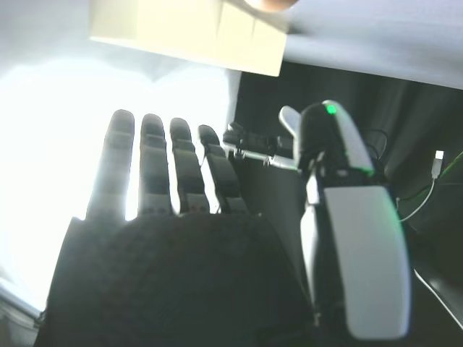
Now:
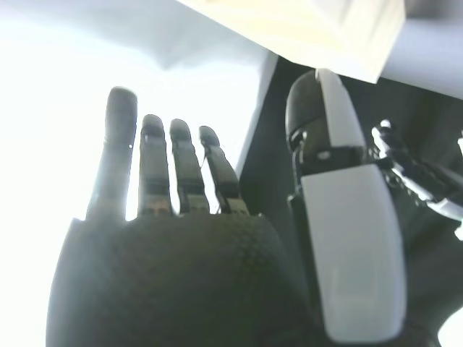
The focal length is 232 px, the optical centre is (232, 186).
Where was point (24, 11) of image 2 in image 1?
[78, 71]
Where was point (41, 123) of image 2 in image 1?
[87, 128]
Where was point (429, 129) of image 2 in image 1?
[370, 107]
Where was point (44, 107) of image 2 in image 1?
[88, 118]
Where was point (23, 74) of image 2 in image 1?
[78, 101]
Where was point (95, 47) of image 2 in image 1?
[112, 83]
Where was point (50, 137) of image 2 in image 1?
[91, 136]
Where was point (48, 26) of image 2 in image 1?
[89, 76]
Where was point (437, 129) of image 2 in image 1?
[376, 106]
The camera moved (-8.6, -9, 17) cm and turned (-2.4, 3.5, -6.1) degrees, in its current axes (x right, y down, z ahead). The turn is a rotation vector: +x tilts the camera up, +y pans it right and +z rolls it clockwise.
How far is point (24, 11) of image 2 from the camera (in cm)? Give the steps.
In image 1: (78, 71)
Lens distortion: too large to triangulate
Depth ≈ 16.9 cm
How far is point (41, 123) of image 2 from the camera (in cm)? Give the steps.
In image 1: (87, 128)
Lens distortion: too large to triangulate
Depth ≈ 22.5 cm
